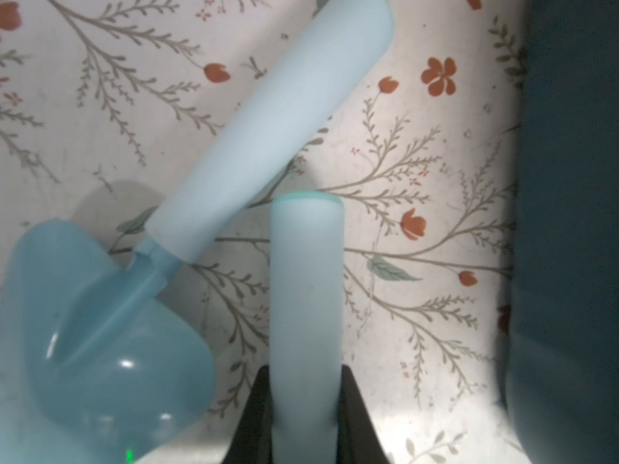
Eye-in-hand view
camera to the spot at (92, 88) distance pls
I need it in cm. Looks like 9.5 cm.
If I'm looking through this camera, how far away is the spot at (392, 380) (cm)? The spot at (392, 380) sits about 10.6 cm away.
What distance is the spot at (443, 155) from the camera at (cm)? Looks like 11.1 cm.
Check whether the distance from the camera to the spot at (564, 133) is below 22 cm. yes
How far back from the lens is the spot at (583, 238) (cm)? The spot at (583, 238) sits about 8.2 cm away.
From the spot at (584, 111), how far is the spot at (443, 155) (cm)? 4.1 cm
In this picture, how far from the camera is the spot at (584, 111) (cm)? The camera is 8.7 cm from the spot at (584, 111).
